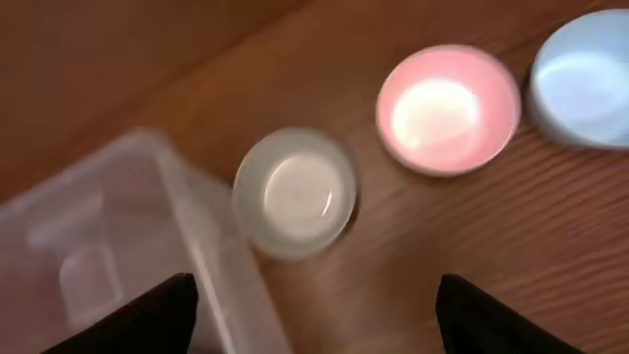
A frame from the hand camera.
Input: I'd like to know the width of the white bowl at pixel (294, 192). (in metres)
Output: 0.135 m
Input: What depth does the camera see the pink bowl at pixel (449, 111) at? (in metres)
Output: 0.320 m
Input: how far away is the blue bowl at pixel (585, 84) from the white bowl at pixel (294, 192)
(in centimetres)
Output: 30.5 cm
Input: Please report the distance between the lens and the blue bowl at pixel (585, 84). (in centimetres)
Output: 30.4 cm
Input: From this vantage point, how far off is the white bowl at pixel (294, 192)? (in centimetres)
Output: 34.9 cm
